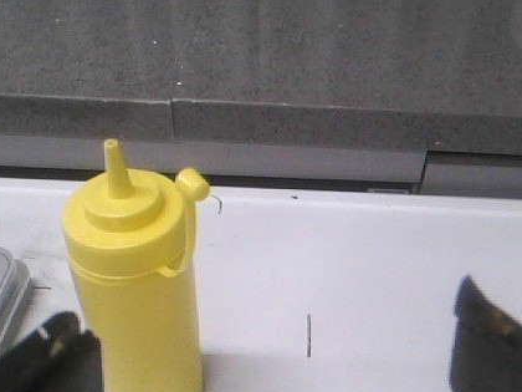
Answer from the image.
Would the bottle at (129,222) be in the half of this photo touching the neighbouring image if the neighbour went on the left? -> yes
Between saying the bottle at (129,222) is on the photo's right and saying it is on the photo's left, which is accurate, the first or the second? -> the second
